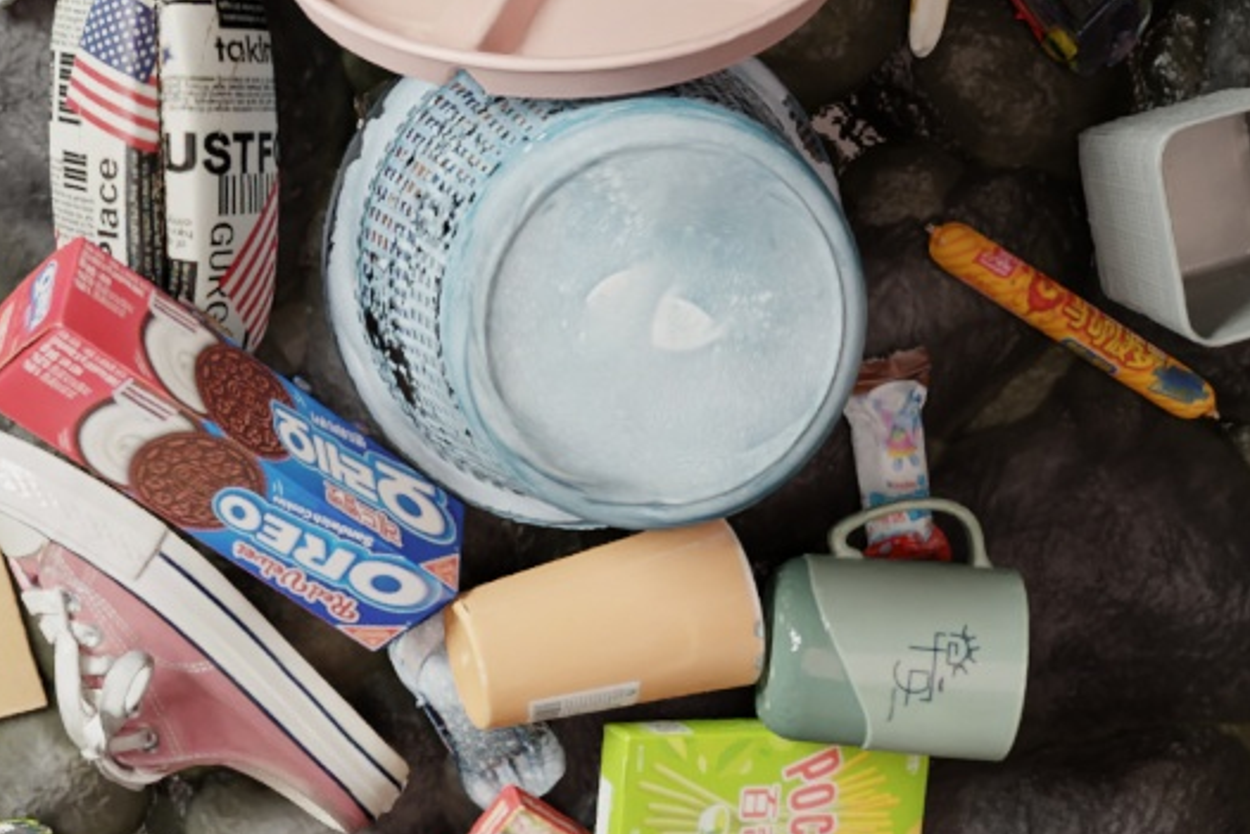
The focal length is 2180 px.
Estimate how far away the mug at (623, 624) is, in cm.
93.0
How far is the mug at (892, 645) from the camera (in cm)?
94.1
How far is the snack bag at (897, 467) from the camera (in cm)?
96.6
